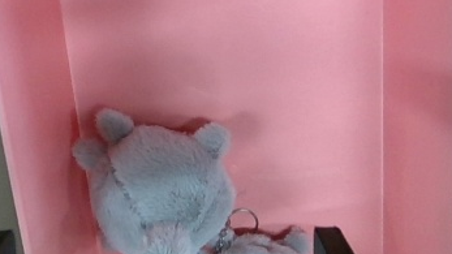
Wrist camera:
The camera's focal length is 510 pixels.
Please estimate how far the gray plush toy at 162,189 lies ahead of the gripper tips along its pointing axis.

13.5 cm.

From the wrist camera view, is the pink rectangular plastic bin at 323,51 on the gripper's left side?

No.

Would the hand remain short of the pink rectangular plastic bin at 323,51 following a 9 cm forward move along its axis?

Yes.

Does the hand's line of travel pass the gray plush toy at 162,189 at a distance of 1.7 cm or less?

No.

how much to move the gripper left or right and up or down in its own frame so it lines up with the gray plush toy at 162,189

Left: 1.0 cm, then down: 3.7 cm.

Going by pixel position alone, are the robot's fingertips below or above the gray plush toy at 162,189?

Below.

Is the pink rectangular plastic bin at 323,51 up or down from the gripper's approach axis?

Up.

